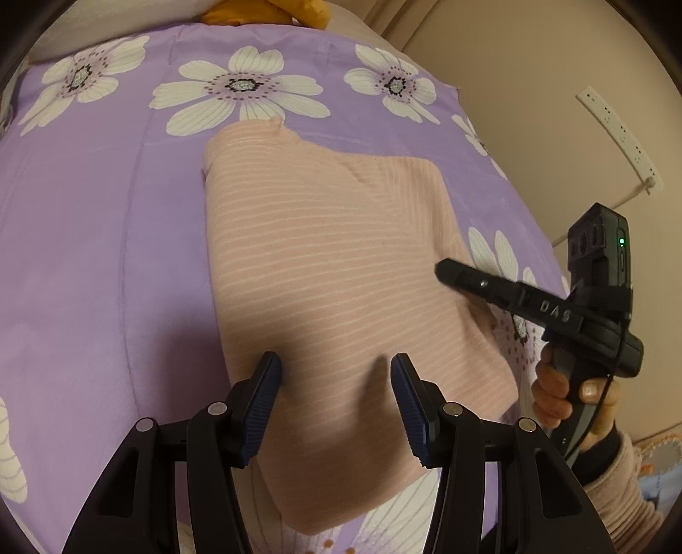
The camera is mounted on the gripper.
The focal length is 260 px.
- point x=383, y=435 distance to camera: 123 millimeters
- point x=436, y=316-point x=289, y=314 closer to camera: point x=289, y=314
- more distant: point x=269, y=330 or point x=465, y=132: point x=465, y=132
